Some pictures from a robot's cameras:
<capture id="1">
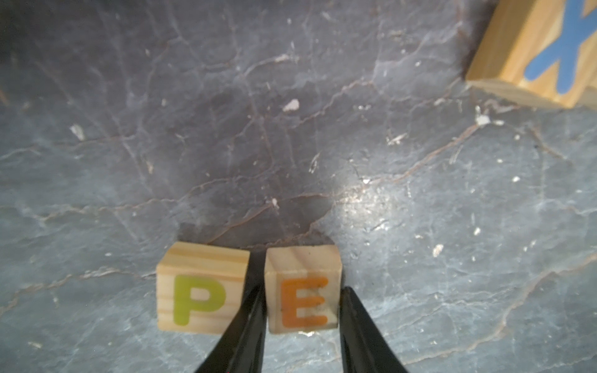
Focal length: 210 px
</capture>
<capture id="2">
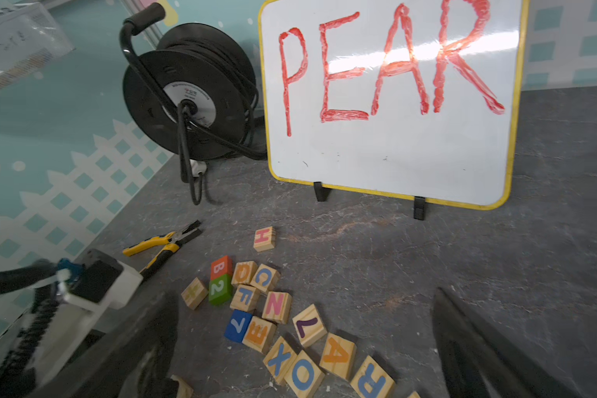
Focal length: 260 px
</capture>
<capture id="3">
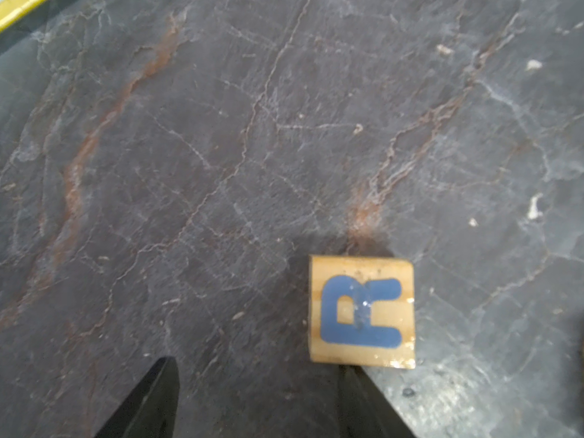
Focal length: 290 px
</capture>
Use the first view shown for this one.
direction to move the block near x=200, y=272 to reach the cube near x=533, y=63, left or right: right
